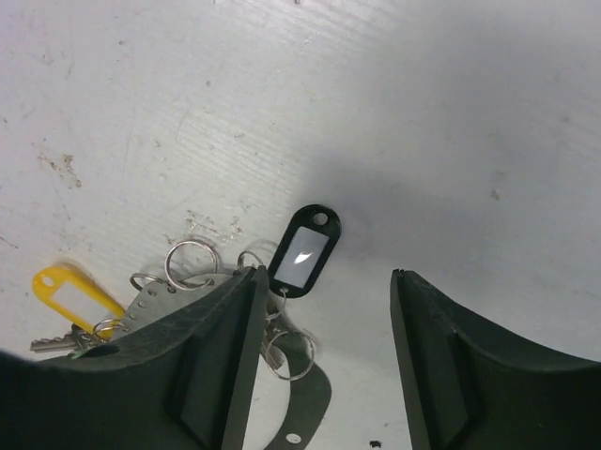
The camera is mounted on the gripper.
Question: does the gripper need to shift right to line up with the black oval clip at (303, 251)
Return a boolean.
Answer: False

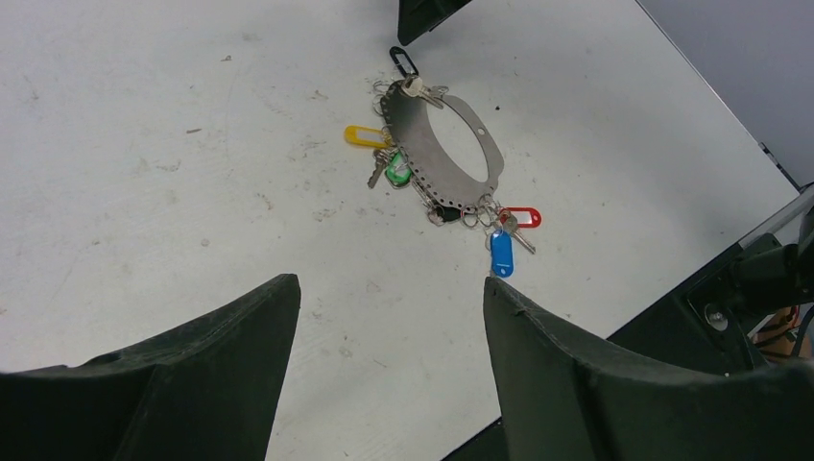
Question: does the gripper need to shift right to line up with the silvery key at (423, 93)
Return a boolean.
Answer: True

